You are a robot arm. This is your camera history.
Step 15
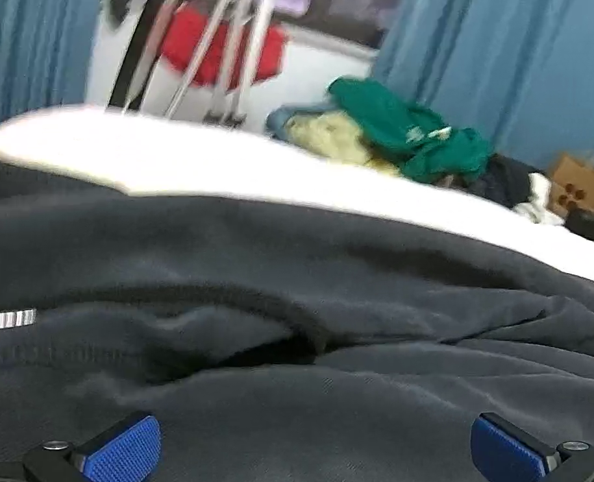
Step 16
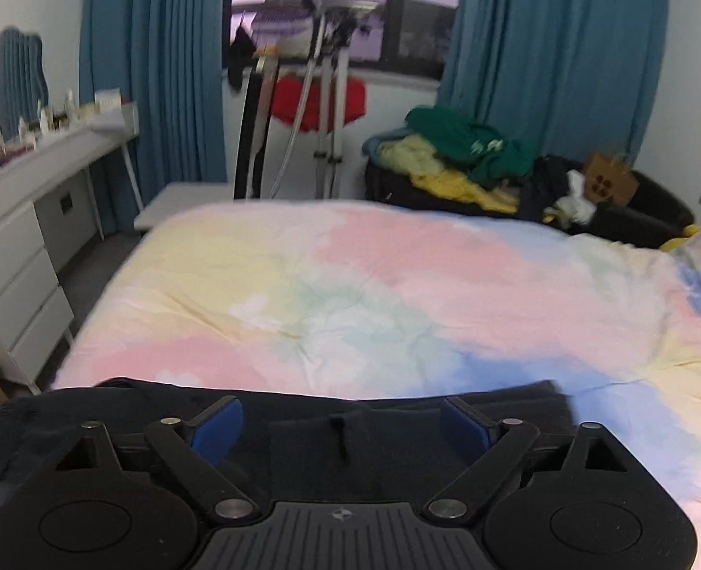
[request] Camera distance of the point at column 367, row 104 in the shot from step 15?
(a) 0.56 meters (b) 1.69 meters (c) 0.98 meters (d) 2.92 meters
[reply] b
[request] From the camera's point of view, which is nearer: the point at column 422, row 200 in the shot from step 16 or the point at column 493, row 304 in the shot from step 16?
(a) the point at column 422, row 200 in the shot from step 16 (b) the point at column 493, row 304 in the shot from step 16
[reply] b
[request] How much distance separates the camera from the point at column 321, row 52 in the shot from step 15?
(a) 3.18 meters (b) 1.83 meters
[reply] b
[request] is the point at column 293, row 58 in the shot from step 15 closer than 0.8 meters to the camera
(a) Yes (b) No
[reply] b
